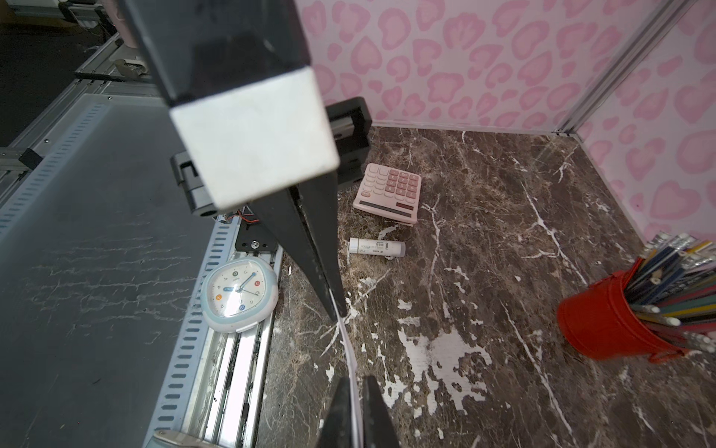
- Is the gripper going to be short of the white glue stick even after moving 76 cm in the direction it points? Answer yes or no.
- No
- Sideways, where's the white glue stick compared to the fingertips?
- It comes to 4.0 cm right.
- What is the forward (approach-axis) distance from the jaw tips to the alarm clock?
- It's 22.4 cm.
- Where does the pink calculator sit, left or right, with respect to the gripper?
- The answer is right.
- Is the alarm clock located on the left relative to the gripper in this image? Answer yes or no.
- Yes
